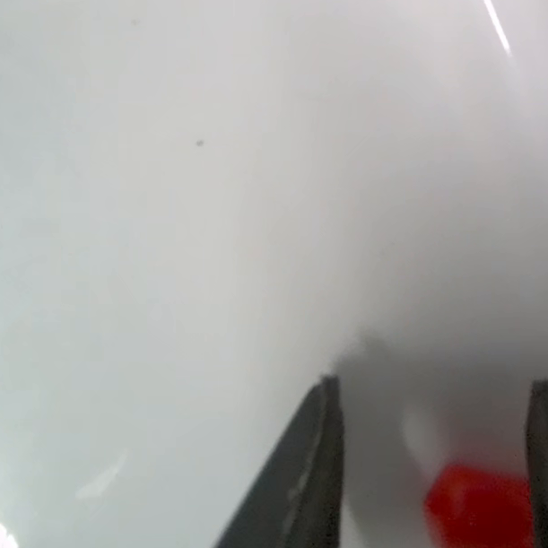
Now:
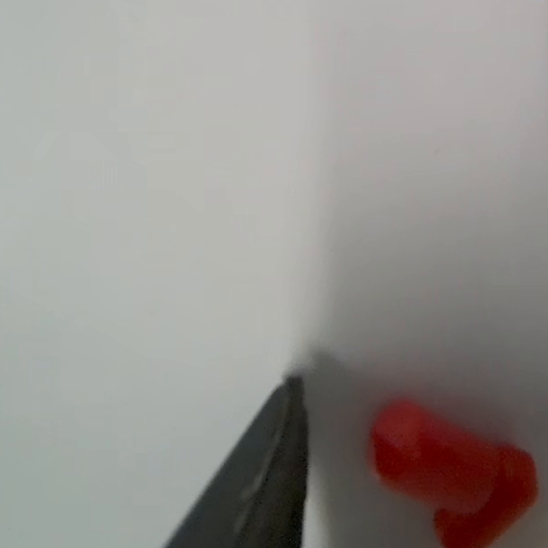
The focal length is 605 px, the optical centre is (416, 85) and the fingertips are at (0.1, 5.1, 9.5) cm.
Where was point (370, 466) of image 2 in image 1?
[431, 543]
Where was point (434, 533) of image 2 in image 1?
out of view
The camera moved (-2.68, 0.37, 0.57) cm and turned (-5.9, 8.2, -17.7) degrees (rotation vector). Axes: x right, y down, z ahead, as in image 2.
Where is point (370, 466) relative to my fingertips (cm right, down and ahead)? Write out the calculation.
In image 1: (431, 543)
Lens distortion: small
Corrected for the turn = (431, 543) rotated by (5.9, -8.2, 17.7) degrees = (222, 432)
Shift in x = 222 - 370 = -148 px
Pixels from centre = 222 - 416 = -194 px
Depth = (focal length * move right - pixels from centre * move ahead) / shift = (605 * (-2.68) - (-194) * 0.57) / (-148) = (-1621.4 - (-110.58)) / (-148) = -1510.82 / (-148) = 10.2 cm
Right of the camera ~ -0.8 cm
Down from the camera ~ 6.0 cm
Offset = (right, down, depth) - fingertips = (-0.8, 6.0, 10.2) - (0.1, 5.1, 9.5) = (-0.9, 0.9, 0.7) cm
Would closing now pinch that exact spot? maybe
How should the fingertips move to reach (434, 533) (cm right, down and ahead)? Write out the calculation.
In image 1: out of view, so can't triangulate
Estimated depth ~ 11.3 cm
Right of the camera ~ 0.3 cm
Down from the camera ~ 7.8 cm
Offset = (right, down, depth) - fingertips = (0.3, 7.8, 11.3) - (0.1, 5.1, 9.5) = (0.2, 2.7, 1.8) cm
Would closing now pinch that exact spot? no
